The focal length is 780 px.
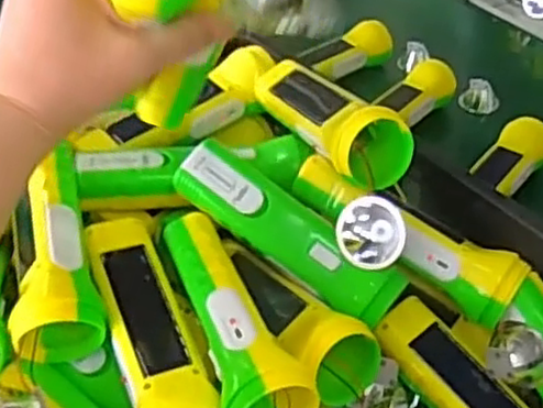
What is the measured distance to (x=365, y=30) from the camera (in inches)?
32.29

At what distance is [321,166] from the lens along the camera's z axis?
1.641ft

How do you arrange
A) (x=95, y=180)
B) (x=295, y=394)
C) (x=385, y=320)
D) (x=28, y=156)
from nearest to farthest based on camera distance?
(x=28, y=156), (x=295, y=394), (x=385, y=320), (x=95, y=180)

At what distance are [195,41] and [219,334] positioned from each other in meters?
0.16

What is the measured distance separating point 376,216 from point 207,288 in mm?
117

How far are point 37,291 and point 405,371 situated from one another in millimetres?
219

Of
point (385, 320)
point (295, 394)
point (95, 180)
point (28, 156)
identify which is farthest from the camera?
point (95, 180)

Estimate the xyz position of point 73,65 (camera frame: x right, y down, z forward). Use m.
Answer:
(-0.092, -0.065, 0.383)

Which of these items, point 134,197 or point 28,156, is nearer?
point 28,156

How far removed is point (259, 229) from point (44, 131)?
153 mm

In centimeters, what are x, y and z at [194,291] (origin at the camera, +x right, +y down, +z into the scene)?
(-4.4, 5.1, 45.8)

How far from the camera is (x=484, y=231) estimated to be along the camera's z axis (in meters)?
0.50

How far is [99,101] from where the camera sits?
15.71 inches

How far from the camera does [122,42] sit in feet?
1.30

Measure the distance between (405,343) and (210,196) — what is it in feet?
0.49

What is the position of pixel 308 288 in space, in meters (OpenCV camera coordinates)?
(0.023, 0.052, 0.481)

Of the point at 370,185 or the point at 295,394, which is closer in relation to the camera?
the point at 295,394

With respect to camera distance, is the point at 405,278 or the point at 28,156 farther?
the point at 405,278

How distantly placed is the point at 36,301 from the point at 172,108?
0.457ft

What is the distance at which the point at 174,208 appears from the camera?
0.55 metres

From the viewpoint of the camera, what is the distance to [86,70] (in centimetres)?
38.8

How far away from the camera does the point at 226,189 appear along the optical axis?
19.34 inches

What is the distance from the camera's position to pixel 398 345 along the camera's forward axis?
0.47m
